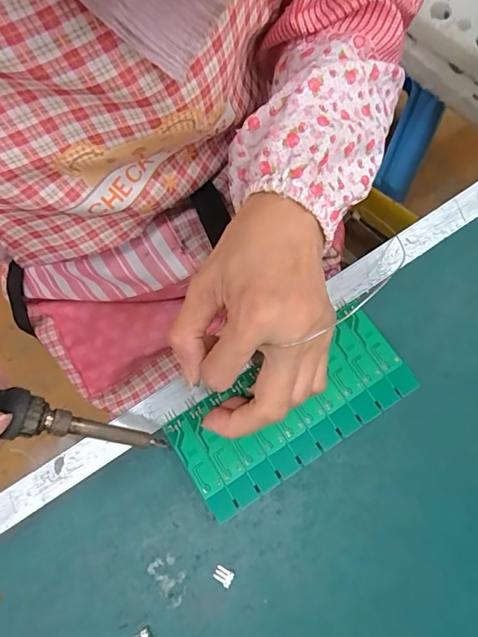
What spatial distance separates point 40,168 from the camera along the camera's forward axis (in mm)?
237

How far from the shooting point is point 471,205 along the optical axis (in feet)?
0.979

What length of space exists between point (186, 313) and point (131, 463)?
9.6 centimetres

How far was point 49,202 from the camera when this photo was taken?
259mm

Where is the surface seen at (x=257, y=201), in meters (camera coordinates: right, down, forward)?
(0.010, -0.066, 0.247)

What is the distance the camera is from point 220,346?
0.222 metres

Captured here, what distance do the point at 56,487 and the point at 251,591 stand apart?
12.5 centimetres

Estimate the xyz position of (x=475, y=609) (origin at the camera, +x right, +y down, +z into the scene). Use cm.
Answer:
(12.9, 15.9, 24.1)

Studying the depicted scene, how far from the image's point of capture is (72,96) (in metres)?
0.214

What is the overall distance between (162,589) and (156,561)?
14 millimetres

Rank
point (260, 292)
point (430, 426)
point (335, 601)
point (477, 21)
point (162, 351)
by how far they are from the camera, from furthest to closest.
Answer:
point (477, 21) > point (162, 351) > point (430, 426) > point (335, 601) > point (260, 292)

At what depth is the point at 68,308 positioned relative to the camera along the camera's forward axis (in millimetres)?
425

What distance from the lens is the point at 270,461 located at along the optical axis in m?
0.250

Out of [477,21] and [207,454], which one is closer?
[207,454]

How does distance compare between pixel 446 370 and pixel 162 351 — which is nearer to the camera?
pixel 446 370

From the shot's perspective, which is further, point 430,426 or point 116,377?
point 116,377

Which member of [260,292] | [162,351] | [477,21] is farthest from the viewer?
[477,21]

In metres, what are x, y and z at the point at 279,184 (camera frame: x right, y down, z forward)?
(0.022, -0.073, 0.241)

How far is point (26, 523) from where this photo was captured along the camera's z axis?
25.0cm

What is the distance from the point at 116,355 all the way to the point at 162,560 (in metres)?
0.211

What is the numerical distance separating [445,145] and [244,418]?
1.139 m

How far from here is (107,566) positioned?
0.246m

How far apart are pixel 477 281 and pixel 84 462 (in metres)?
0.274
